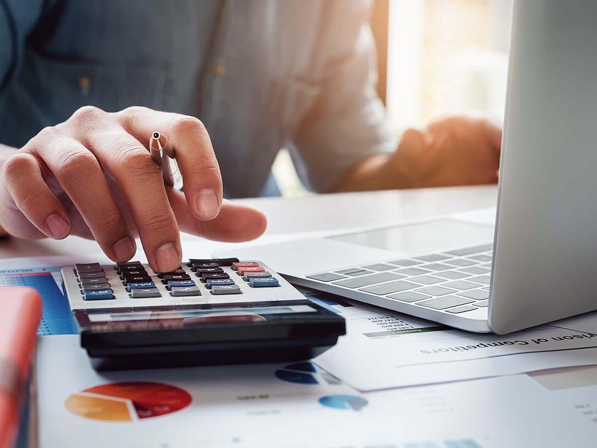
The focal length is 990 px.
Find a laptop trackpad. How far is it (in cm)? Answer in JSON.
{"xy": [423, 237], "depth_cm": 64.6}
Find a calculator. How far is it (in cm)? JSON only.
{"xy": [195, 315], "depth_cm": 41.6}
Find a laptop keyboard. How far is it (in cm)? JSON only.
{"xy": [424, 279], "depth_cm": 51.7}
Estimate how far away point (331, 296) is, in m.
0.520
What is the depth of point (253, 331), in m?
0.404
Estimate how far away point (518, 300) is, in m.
0.446
